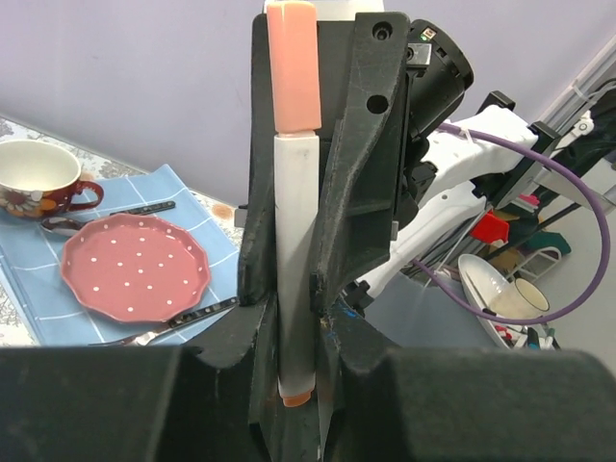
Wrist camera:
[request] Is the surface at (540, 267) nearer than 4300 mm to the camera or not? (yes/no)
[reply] yes
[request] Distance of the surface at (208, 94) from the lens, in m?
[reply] 0.655 m
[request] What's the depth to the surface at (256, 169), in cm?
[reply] 12.3 cm
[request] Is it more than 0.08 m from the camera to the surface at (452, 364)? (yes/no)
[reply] no
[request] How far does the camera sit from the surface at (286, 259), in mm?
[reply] 111 mm
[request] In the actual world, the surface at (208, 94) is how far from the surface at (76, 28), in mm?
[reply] 227 mm
